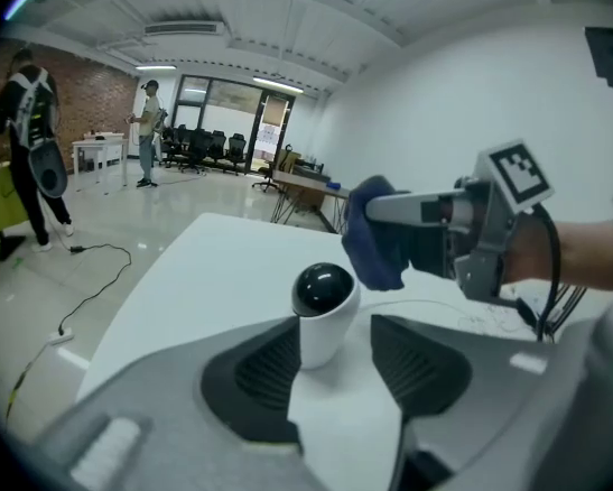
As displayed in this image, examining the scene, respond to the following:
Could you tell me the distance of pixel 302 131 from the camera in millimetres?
4058

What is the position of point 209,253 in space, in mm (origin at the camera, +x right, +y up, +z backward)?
(-180, -17, -297)

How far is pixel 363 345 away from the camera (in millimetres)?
203

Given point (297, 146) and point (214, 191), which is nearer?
point (214, 191)

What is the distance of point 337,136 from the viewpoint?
2.604 metres

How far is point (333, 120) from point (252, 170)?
2710 millimetres

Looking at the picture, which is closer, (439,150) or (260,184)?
(439,150)

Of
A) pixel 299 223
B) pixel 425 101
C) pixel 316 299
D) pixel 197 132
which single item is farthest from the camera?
pixel 197 132

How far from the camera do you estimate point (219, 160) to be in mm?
4242

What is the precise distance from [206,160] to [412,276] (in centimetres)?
522.8

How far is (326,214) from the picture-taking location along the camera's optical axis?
2.716 m

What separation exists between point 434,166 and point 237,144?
15.722 feet

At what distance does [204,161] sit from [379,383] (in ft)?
17.205

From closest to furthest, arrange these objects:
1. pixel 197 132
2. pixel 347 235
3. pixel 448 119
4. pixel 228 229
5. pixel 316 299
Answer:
pixel 316 299 < pixel 347 235 < pixel 228 229 < pixel 448 119 < pixel 197 132

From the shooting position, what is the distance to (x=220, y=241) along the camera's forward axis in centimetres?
33.9

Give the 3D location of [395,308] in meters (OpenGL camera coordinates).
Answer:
(0.160, -0.120, -0.277)

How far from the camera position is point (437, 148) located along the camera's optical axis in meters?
0.900

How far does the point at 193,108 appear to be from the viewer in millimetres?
3381

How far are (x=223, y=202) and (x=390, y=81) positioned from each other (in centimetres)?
288.7

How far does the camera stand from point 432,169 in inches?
37.82

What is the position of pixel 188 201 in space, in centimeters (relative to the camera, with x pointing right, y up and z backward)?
(-174.5, 62.0, -222.7)

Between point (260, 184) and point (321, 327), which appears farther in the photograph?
point (260, 184)

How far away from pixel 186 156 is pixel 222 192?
2.041 meters
